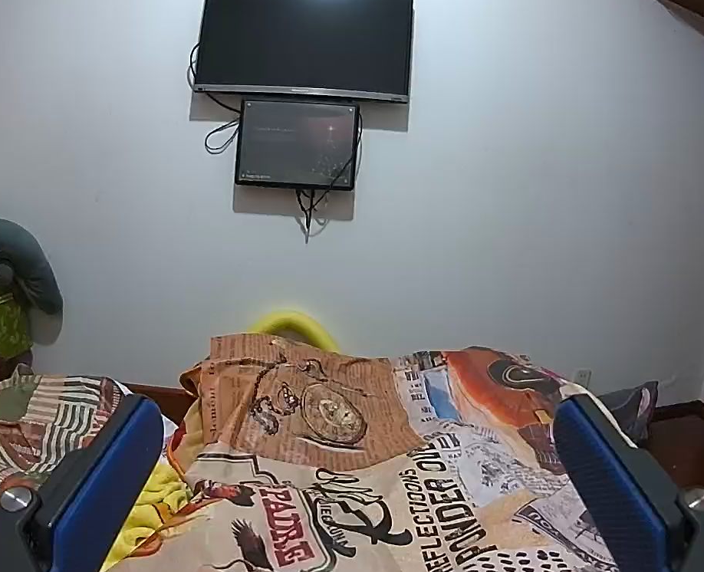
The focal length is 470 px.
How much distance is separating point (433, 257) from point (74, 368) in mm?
1462

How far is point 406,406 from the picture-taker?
0.917 meters

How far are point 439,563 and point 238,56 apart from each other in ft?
4.993

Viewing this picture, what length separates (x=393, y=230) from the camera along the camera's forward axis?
5.363 ft

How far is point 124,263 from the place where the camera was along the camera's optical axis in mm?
1568

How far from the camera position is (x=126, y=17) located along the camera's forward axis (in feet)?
4.597

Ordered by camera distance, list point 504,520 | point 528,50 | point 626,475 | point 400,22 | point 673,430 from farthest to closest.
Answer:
point 673,430, point 528,50, point 400,22, point 504,520, point 626,475

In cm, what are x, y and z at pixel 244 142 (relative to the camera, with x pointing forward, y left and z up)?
(146.4, 35.4, 46.8)

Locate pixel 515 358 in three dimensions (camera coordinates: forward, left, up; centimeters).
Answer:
(102.3, -37.2, -16.7)

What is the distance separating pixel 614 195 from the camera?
1.686 metres

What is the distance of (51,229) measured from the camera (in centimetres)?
151.3

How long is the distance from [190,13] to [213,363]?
52.28 inches

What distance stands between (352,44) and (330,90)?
0.590ft

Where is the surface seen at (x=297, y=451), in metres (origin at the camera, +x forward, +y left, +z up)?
(0.705, 0.085, -0.259)

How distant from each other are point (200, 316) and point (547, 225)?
1.333 metres

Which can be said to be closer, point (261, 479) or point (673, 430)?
point (261, 479)

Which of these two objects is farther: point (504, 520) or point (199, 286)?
point (199, 286)

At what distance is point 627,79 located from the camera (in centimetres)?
160.3

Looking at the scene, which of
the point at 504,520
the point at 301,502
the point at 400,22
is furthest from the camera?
the point at 400,22

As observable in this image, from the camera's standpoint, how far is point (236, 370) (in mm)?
793

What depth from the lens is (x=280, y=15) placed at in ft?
4.580

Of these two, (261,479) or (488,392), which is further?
(488,392)

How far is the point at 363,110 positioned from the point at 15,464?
1462 millimetres
